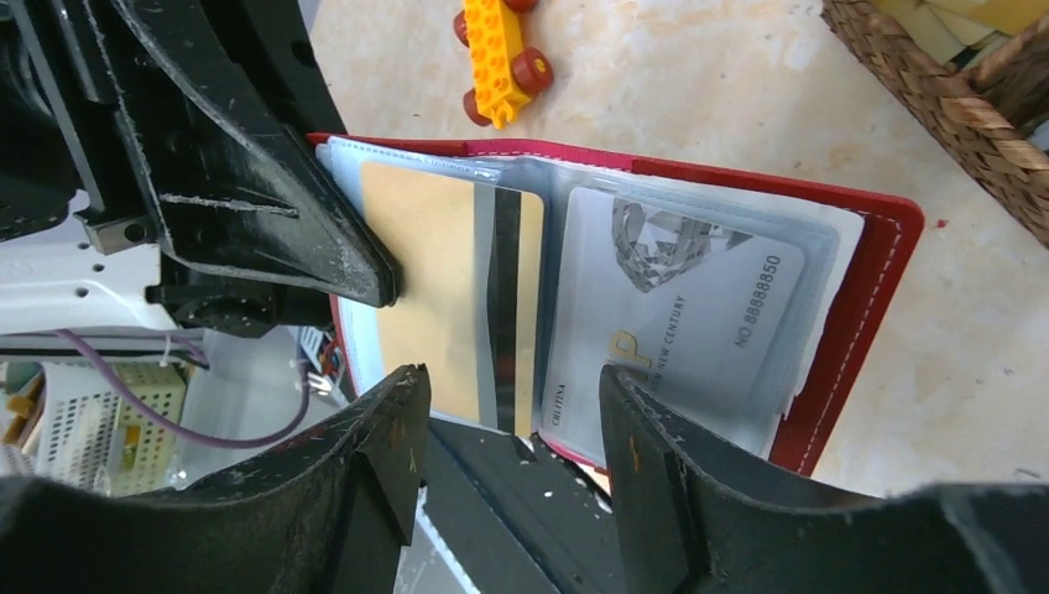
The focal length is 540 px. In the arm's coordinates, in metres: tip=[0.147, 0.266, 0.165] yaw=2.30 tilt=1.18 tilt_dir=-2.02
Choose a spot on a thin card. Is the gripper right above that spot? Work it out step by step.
Thin card: at (676, 285)
Spot straight below the gripper: (521, 374)
Gap right in the image ≈ 0.048 m
Gap up in the image ≈ 0.020 m
Image right, in the arm's axes = (cos(yaw), sin(yaw)) = (cos(2.30), sin(2.30)) = (-0.666, 0.746)
Image up, in the arm's axes = (-sin(yaw), cos(yaw)) = (-0.746, -0.666)
Move = gap right * image right + gap up * image up = 0.048 * (-0.666, 0.746) + 0.020 * (-0.746, -0.666) = (-0.047, 0.022) m
Target = tip + move = (0.147, 0.266) + (-0.047, 0.022) = (0.100, 0.288) m
Length of the move = sqrt((-0.047)^2 + 0.022^2) = 0.052 m
Lined up (within 0.02 m)? 0.052 >= 0.02, so no
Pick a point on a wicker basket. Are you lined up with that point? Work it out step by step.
Wicker basket: at (981, 105)
Spot straight below the gripper: (521, 374)
Gap right in the image ≈ 0.107 m
Gap up in the image ≈ 0.072 m
Image right, in the arm's axes = (cos(yaw), sin(yaw)) = (cos(2.30), sin(2.30)) = (-0.666, 0.746)
Image up, in the arm's axes = (-sin(yaw), cos(yaw)) = (-0.746, -0.666)
Move = gap right * image right + gap up * image up = 0.107 * (-0.666, 0.746) + 0.072 * (-0.746, -0.666) = (-0.125, 0.032) m
Target = tip + move = (0.147, 0.266) + (-0.125, 0.032) = (0.022, 0.298) m
Length of the move = sqrt((-0.125)^2 + 0.032^2) = 0.129 m
Lined up (within 0.02 m)? 0.129 >= 0.02, so no
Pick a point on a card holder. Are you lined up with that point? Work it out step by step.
Card holder: at (893, 222)
Spot straight below the gripper: (521, 374)
Gap right in the image ≈ 0.091 m
Gap up in the image ≈ 0.029 m
Image right, in the arm's axes = (cos(yaw), sin(yaw)) = (cos(2.30), sin(2.30)) = (-0.666, 0.746)
Image up, in the arm's axes = (-sin(yaw), cos(yaw)) = (-0.746, -0.666)
Move = gap right * image right + gap up * image up = 0.091 * (-0.666, 0.746) + 0.029 * (-0.746, -0.666) = (-0.082, 0.049) m
Target = tip + move = (0.147, 0.266) + (-0.082, 0.049) = (0.065, 0.315) m
Length of the move = sqrt((-0.082)^2 + 0.049^2) = 0.096 m
Lined up (within 0.02 m)? 0.096 >= 0.02, so no
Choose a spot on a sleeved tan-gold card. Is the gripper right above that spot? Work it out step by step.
Sleeved tan-gold card: at (457, 228)
Spot straight below the gripper: (521, 374)
Gap right in the image ≈ 0.000 m
Gap up in the image ≈ 0.038 m
Image right, in the arm's axes = (cos(yaw), sin(yaw)) = (cos(2.30), sin(2.30)) = (-0.666, 0.746)
Image up, in the arm's axes = (-sin(yaw), cos(yaw)) = (-0.746, -0.666)
Move = gap right * image right + gap up * image up = 0.000 * (-0.666, 0.746) + 0.038 * (-0.746, -0.666) = (-0.028, -0.025) m
Target = tip + move = (0.147, 0.266) + (-0.028, -0.025) = (0.119, 0.241) m
Length of the move = sqrt((-0.028)^2 + (-0.025)^2) = 0.038 m
Lined up (within 0.02 m)? 0.038 >= 0.02, so no
